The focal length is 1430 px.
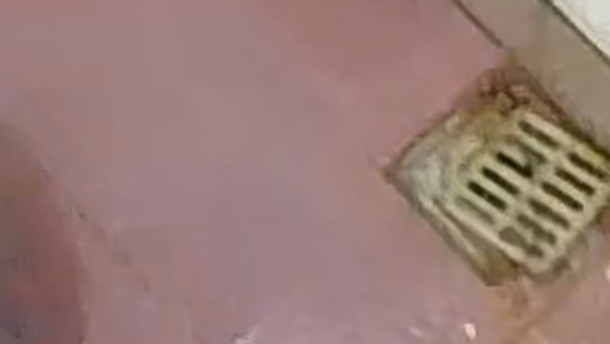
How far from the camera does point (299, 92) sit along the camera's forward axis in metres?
0.837

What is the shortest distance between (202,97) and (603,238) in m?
0.245

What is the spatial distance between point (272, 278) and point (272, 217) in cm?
3.5

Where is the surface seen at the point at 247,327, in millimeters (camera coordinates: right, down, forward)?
(-32, 87, 809)

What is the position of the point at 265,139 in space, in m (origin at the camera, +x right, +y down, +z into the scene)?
(-0.023, -0.019, 0.836)

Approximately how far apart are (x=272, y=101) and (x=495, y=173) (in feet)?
0.444

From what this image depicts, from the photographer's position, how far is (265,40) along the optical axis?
2.780 feet

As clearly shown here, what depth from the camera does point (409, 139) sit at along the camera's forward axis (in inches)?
32.50

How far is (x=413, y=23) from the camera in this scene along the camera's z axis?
33.08 inches

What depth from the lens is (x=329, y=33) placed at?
842 millimetres

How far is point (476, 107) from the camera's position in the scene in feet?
2.714

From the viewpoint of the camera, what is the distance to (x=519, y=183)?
815 mm

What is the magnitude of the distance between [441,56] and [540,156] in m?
0.083

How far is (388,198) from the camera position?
81.8cm

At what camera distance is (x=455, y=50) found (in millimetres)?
834

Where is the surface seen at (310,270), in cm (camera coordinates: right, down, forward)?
(0.3, 5.6, 81.8)

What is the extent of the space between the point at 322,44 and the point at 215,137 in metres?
0.082
